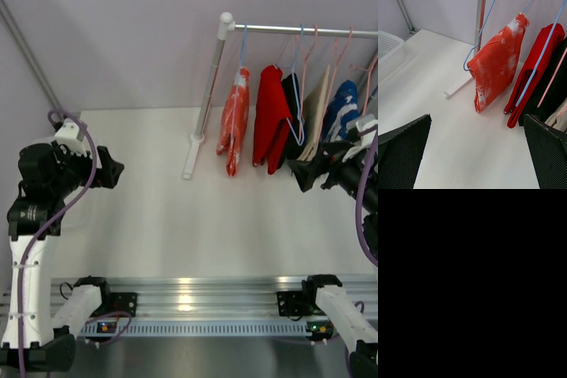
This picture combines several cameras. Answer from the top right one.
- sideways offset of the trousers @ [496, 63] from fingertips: 5.5 centimeters right
